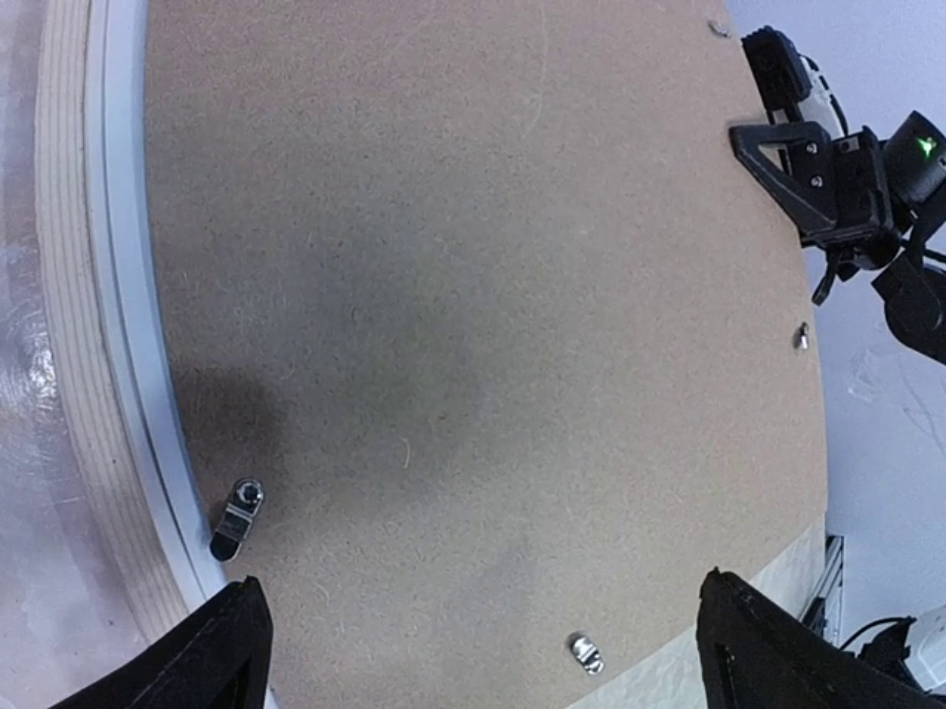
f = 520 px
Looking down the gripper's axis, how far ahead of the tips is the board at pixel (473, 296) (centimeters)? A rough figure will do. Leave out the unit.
10
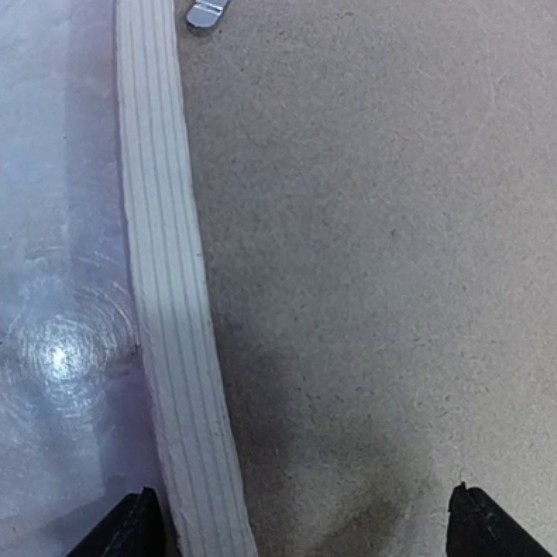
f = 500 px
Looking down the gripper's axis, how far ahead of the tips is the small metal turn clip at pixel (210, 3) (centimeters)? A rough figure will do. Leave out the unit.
8
